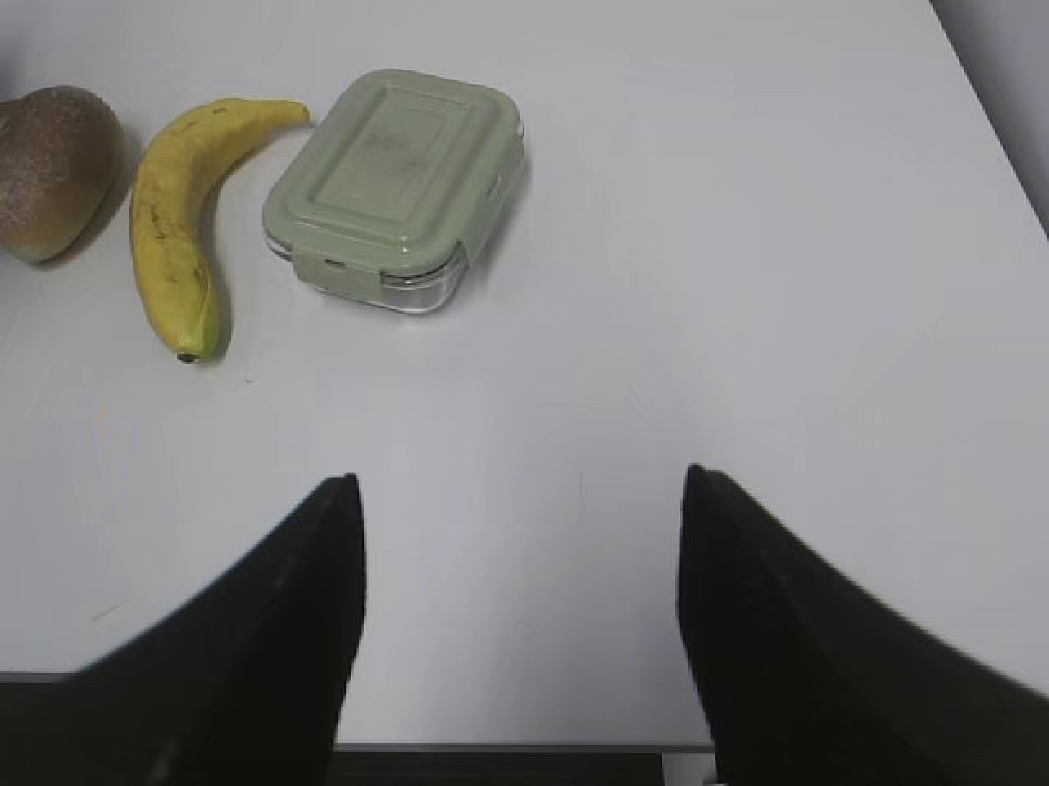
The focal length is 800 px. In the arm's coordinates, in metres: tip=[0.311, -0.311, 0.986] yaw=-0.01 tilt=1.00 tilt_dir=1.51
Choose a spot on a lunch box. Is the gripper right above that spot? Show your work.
Lunch box: at (397, 185)
Where the gripper would land: (468, 748)
Error right in the image: about -0.042 m
Error up in the image: about 0.249 m
Image right, in the arm's axes = (cos(yaw), sin(yaw)) = (cos(-0.01), sin(-0.01)) = (1.000, -0.010)
Image up, in the arm's axes = (-sin(yaw), cos(yaw)) = (0.010, 1.000)
Move = error right * image right + error up * image up = -0.042 * (1.000, -0.010) + 0.249 * (0.010, 1.000) = (-0.040, 0.249) m
Goal = tip + move = (0.311, -0.311) + (-0.040, 0.249) = (0.271, -0.062) m
Distance to move = sqrt((-0.040)^2 + 0.249^2) = 0.252 m
Lined up (within 0.02 m)? 0.252 >= 0.02, so no
